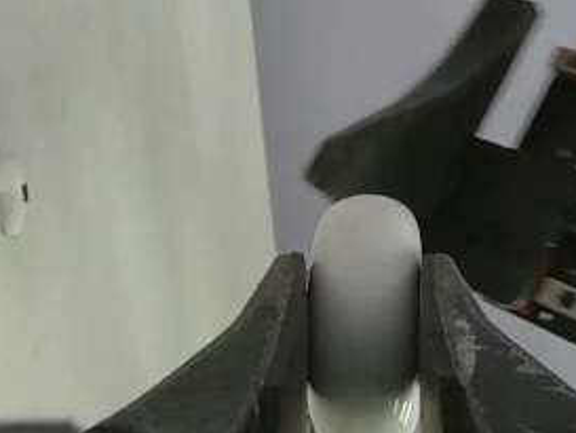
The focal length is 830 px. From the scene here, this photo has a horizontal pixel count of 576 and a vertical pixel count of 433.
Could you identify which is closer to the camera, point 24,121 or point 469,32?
point 469,32

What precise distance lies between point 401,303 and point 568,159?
0.507 feet

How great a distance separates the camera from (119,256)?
0.415 meters

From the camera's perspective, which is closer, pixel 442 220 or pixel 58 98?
pixel 442 220

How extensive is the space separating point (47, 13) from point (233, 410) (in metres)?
0.305

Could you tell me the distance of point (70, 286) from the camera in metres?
0.363

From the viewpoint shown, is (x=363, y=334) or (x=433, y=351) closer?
(x=433, y=351)

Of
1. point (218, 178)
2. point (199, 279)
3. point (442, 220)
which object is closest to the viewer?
point (442, 220)

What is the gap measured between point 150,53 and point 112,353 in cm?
17.0

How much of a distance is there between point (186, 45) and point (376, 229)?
411mm

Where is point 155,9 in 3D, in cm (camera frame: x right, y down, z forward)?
(-7.6, -12.0, 48.2)

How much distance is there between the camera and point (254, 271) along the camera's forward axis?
26.54 inches

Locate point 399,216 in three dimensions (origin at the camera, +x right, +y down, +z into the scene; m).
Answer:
(0.020, 0.000, 0.149)

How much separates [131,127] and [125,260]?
69mm

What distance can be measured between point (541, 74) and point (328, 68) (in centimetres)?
19.6

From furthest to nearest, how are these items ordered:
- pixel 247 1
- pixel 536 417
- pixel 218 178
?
1. pixel 247 1
2. pixel 218 178
3. pixel 536 417

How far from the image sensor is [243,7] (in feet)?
2.240

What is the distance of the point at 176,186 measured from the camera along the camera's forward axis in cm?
50.0

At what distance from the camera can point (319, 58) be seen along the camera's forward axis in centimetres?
76.3

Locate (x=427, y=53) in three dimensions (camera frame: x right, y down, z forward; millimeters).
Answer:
(128, -149, 741)

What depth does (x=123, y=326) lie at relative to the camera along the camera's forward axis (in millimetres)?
417

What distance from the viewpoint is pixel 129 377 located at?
420 millimetres

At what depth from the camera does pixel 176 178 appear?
19.72 inches
